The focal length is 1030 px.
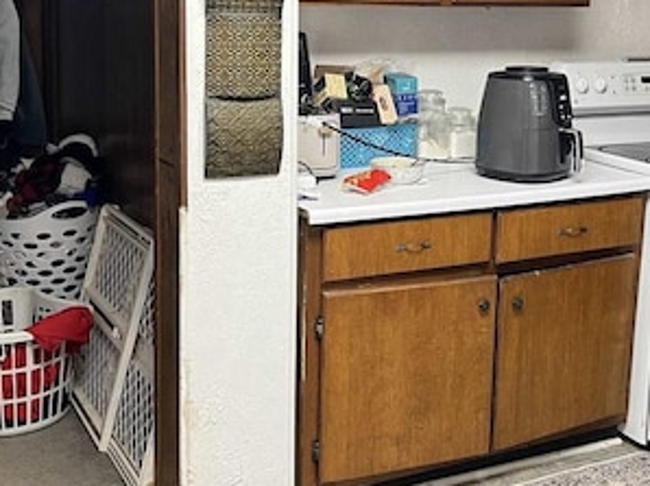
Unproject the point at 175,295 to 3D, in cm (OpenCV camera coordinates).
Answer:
(-35, 12, 246)

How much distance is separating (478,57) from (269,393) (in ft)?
4.65

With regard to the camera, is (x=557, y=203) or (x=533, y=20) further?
(x=533, y=20)

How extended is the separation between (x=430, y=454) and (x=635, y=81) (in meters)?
1.44

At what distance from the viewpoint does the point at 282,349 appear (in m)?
2.56

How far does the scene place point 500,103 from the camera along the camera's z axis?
291 cm

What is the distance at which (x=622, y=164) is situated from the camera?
309 cm

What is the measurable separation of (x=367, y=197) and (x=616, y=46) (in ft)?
4.58

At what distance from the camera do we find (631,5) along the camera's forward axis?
354cm

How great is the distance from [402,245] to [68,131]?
76.8 inches

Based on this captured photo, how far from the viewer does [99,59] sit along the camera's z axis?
136 inches

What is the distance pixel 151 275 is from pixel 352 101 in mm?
771

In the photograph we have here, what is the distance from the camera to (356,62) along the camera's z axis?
317 cm

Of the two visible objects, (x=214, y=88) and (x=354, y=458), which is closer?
(x=214, y=88)

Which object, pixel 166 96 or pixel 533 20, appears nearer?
pixel 166 96

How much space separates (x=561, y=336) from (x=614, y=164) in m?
0.57

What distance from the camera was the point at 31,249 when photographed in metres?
3.51

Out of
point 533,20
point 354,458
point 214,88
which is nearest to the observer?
point 214,88

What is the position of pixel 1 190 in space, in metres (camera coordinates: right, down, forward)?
(-1.20, -0.20, 3.89)

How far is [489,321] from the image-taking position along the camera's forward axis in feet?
9.25

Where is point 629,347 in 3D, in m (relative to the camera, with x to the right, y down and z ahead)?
(0.92, 0.31, 3.11)

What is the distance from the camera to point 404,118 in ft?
10.3

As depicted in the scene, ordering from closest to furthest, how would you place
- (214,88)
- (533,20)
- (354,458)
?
1. (214,88)
2. (354,458)
3. (533,20)
